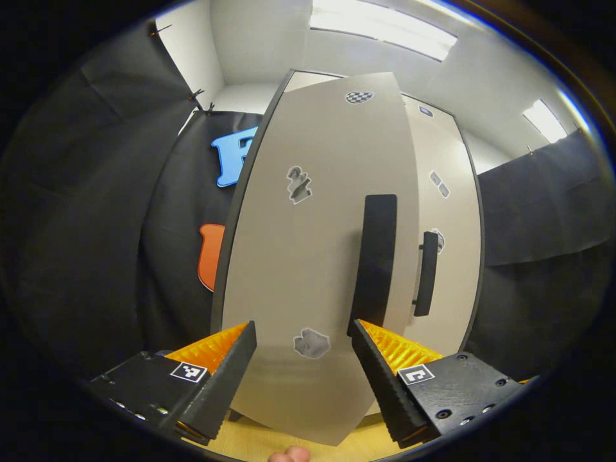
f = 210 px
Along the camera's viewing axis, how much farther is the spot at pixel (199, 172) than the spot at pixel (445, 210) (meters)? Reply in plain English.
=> Depth-wise, the spot at pixel (199, 172) exceeds the spot at pixel (445, 210) by 0.500 meters.
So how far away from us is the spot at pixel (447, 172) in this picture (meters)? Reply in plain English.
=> The photo places the spot at pixel (447, 172) at a depth of 0.345 meters.
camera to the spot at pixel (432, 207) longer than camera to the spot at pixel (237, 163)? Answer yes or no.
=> no
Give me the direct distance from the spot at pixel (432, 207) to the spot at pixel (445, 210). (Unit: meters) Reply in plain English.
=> The spot at pixel (432, 207) and the spot at pixel (445, 210) are 0.039 meters apart.
